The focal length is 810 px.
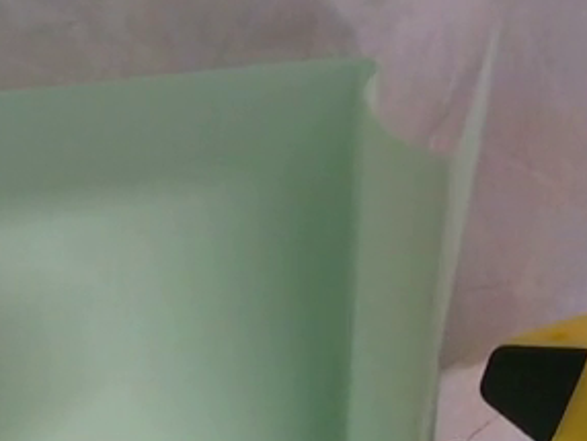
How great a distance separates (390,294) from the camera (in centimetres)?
15.7

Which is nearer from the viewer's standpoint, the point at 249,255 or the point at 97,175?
the point at 97,175

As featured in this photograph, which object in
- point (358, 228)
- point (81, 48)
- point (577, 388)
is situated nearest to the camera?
point (81, 48)

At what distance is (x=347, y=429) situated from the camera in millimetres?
156

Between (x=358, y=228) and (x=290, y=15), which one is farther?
(x=358, y=228)

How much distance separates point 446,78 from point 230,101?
0.054 metres

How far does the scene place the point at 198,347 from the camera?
12.4 cm

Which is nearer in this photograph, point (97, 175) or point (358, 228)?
point (97, 175)

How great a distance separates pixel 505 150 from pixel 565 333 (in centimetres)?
4.3

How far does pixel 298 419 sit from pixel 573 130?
105 millimetres

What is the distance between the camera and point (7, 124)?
9.5cm

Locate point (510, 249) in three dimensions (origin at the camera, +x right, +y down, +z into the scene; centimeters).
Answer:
(5.2, 0.7, 18.9)

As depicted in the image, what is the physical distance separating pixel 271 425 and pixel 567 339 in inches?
2.89

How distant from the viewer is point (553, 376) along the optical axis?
173 millimetres

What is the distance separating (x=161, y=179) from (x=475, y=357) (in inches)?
4.15

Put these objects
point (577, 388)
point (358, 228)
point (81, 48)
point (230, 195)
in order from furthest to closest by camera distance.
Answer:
point (577, 388)
point (358, 228)
point (230, 195)
point (81, 48)

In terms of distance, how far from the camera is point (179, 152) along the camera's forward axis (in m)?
0.113

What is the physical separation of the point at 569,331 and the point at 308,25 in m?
0.097

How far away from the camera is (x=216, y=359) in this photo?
0.127 meters

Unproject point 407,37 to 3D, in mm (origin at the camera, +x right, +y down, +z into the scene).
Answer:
(20, -32, 143)

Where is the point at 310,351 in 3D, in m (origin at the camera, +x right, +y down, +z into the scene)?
(0.003, 0.023, 0.143)

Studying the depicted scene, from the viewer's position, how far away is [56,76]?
98 millimetres

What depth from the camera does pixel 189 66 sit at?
111 millimetres
